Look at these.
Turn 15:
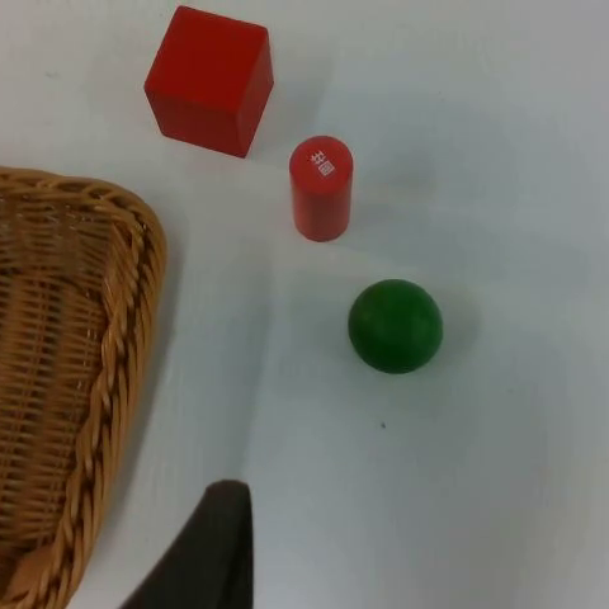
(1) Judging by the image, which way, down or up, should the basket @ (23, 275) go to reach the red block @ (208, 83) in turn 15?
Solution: up
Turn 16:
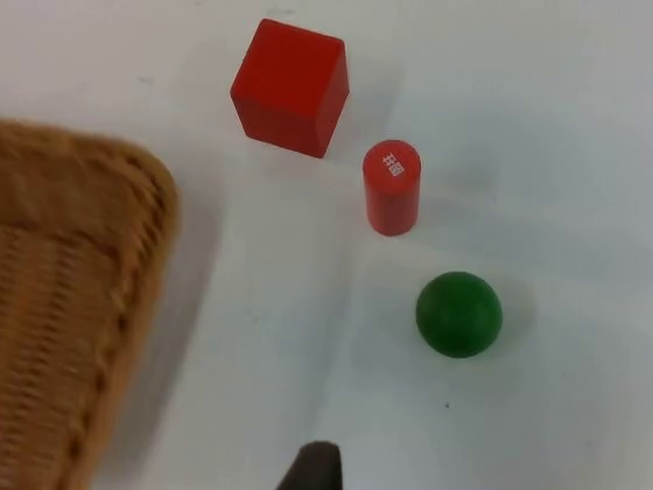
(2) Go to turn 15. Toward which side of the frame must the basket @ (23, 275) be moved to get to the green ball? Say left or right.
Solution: right
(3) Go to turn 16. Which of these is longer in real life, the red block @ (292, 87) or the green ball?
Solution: red block
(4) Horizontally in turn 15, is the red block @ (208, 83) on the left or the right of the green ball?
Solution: left
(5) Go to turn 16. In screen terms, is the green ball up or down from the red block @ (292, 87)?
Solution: down
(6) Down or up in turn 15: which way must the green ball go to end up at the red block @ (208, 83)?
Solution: up
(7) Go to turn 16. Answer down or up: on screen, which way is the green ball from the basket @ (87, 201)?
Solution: down
